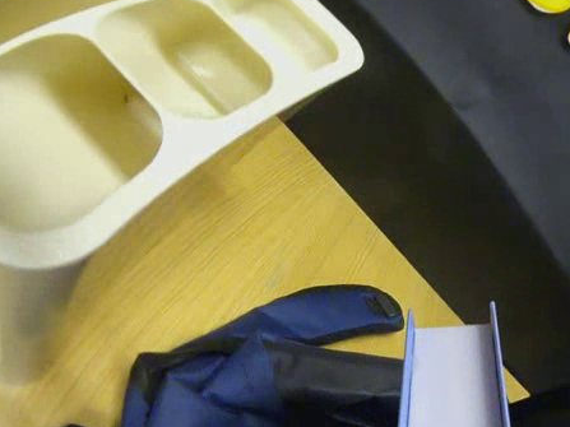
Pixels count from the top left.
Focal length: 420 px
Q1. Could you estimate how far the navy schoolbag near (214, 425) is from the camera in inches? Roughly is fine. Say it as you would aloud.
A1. Seven inches.

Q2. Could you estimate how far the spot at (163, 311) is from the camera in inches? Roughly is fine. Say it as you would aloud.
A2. Ten inches.

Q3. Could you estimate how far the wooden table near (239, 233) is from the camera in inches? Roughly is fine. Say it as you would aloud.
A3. Fourteen inches.

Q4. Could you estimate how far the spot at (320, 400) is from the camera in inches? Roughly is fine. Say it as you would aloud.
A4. Nine inches.

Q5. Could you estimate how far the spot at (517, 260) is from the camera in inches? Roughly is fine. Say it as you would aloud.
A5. Seventeen inches.

